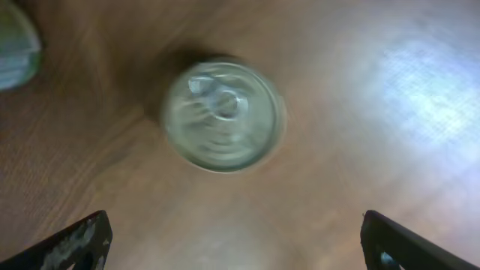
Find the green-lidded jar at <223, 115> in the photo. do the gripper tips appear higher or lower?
lower

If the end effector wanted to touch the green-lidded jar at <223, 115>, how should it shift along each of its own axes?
left 0.009 m, then up 0.017 m, then forward 0.076 m

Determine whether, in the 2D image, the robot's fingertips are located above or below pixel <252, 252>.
above

